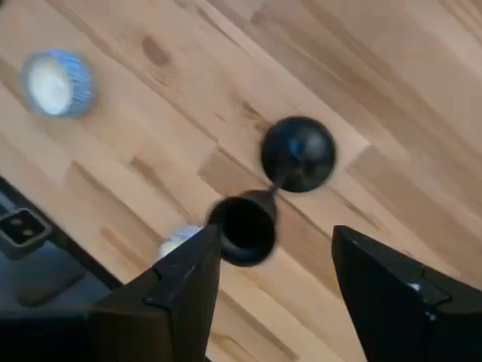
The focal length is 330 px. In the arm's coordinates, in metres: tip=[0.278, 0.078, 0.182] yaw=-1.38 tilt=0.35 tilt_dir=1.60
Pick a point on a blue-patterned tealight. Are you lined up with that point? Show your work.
Blue-patterned tealight: pixel (56, 71)
Where the gripper would land: (340, 141)
Gap right in the picture: about -0.258 m
Gap up in the picture: about 0.058 m
Picture right, in the arm's axes = (cos(yaw), sin(yaw)) = (cos(-1.38), sin(-1.38)) = (0.190, -0.982)
Picture up, in the arm's axes = (-sin(yaw), cos(yaw)) = (0.982, 0.190)
Move = gap right * picture right + gap up * picture up = -0.258 * (0.190, -0.982) + 0.058 * (0.982, 0.190) = (0.008, 0.264) m
Target = tip + move = (0.278, 0.078) + (0.008, 0.264) = (0.286, 0.342) m
Distance to move = sqrt(0.008^2 + 0.264^2) = 0.264 m
Lined up (within 0.02 m)? 0.264 >= 0.02, so no
